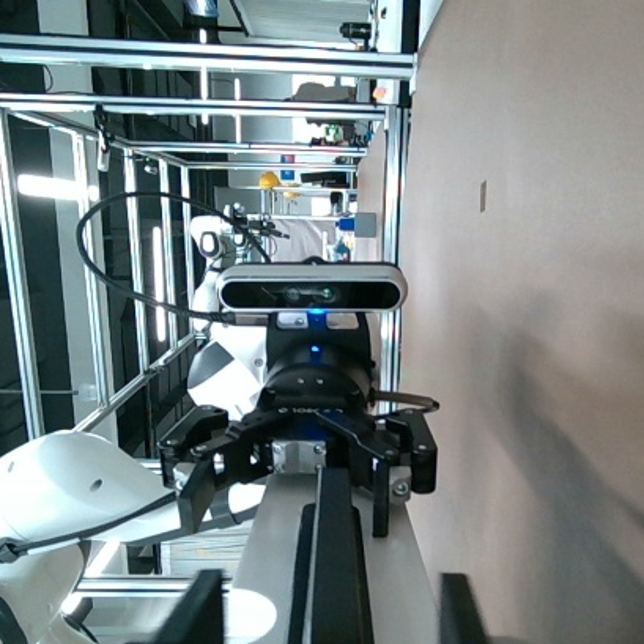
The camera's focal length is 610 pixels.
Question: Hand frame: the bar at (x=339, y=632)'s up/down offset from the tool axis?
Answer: Roughly 0.009 m down.

